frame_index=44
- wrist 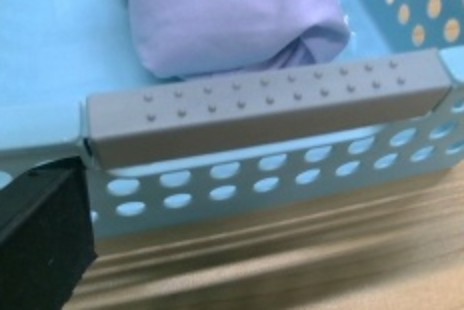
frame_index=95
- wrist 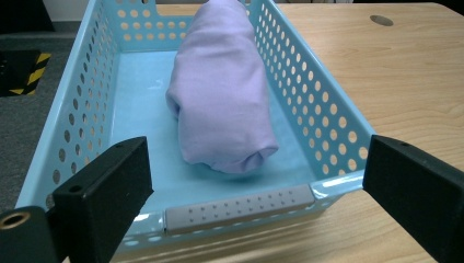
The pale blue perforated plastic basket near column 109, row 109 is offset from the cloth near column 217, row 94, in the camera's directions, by 11.6 centimeters to the left, 0.6 centimeters down and 5.7 centimeters forward.
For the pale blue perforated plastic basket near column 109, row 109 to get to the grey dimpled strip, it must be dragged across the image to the right.
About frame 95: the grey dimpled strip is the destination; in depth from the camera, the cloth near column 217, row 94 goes closer
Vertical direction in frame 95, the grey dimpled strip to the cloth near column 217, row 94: up.
